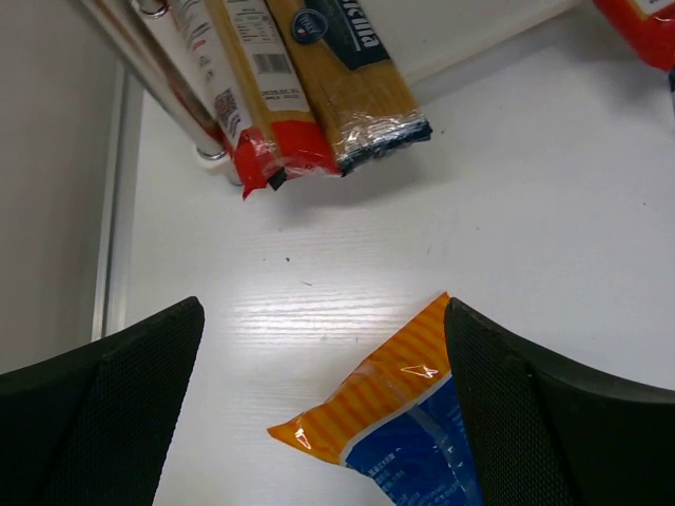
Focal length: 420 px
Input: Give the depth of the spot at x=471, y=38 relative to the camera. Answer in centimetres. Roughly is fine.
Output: 35 cm
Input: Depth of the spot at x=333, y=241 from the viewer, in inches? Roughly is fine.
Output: 15 in
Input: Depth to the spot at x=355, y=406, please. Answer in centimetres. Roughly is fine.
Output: 28 cm
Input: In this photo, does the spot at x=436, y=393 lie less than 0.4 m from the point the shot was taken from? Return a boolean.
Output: true
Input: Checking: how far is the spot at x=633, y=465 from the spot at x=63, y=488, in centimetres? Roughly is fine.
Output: 9 cm
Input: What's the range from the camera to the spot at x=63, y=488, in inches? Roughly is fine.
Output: 3 in
